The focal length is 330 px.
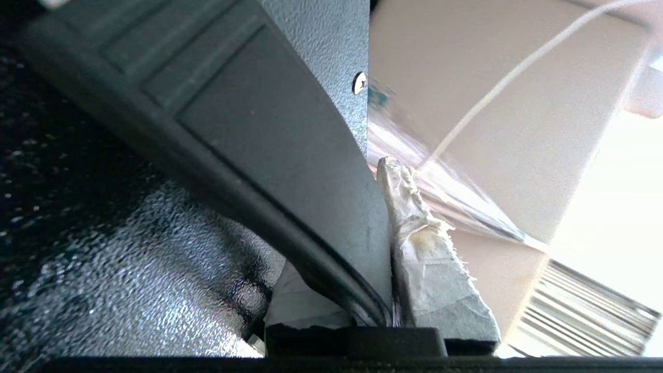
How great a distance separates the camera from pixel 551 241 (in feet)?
1.913

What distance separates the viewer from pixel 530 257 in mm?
588

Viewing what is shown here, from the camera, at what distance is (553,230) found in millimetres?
583
